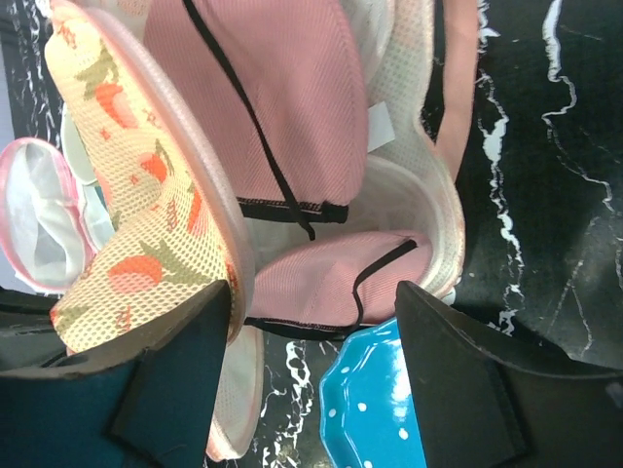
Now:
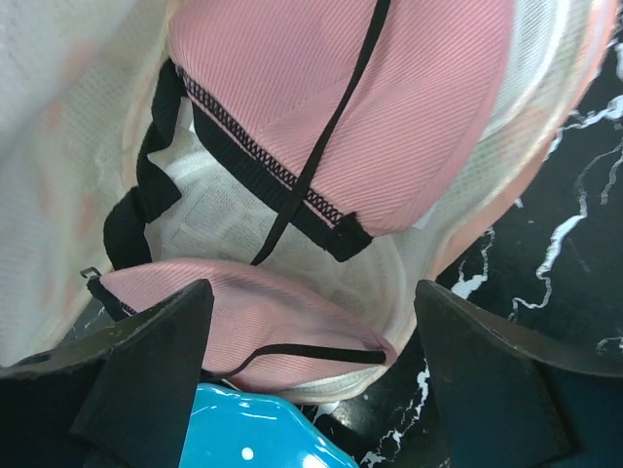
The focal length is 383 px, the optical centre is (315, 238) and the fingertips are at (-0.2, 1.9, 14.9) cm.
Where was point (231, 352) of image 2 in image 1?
[349, 304]
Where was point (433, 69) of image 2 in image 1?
[298, 67]
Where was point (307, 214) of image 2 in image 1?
[307, 215]
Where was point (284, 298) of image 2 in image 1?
[342, 249]
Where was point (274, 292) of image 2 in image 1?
[333, 249]
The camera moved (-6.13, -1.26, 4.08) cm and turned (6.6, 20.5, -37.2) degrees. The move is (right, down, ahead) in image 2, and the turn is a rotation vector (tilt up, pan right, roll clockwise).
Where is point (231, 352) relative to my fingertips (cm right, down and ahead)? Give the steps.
Match in image 1: (349, 304)
Lens distortion: small
With the camera's turn undone = (349, 304) rotated by (-6.6, -20.5, 37.2) degrees = (151, 315)
Shift in x = 151 - 231 = -80 px
Pixels from centre = 151 - 315 = -164 px
Depth = (focal length * move right - pixels from centre * move ahead) / shift = (383 * (-6.13) - (-164) * 4.08) / (-80) = (-2347.79 - (-669.12)) / (-80) = -1678.67 / (-80) = 21.0 cm
Right of the camera = (x - centre x) * depth / focal length = (231 - 315) * 21.0 / 383 = -4.6 cm
Down from the camera = (y - centre y) * depth / focal length = (352 - 238) * 21.0 / 383 = 6.3 cm
From the fingertips = (right, down, depth) - fingertips = (-4.6, 6.3, 21.0) - (-0.2, 1.9, 14.9) = (-4.4, 4.4, 6.1) cm
Would the fingertips close on that exact spot? no
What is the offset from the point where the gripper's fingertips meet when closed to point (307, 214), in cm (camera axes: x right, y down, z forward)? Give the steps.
Match in image 1: (307, 215)
Lens distortion: small
With the camera's turn undone = (307, 215) rotated by (-6.6, -20.5, 37.2) degrees = (176, 211)
Shift in x = 176 - 307 = -131 px
Pixels from centre = 176 - 315 = -139 px
Depth = (focal length * move right - pixels from centre * move ahead) / shift = (383 * (-6.13) - (-139) * 4.08) / (-131) = (-2347.79 - (-567.12)) / (-131) = -1780.67 / (-131) = 13.6 cm
Right of the camera = (x - centre x) * depth / focal length = (307 - 315) * 13.6 / 383 = -0.3 cm
Down from the camera = (y - centre y) * depth / focal length = (214 - 238) * 13.6 / 383 = -0.9 cm
From the fingertips = (right, down, depth) - fingertips = (-0.3, -0.9, 13.6) - (-0.2, 1.9, 14.9) = (-0.1, -2.8, -1.3) cm
Would the fingertips close on that exact spot? no
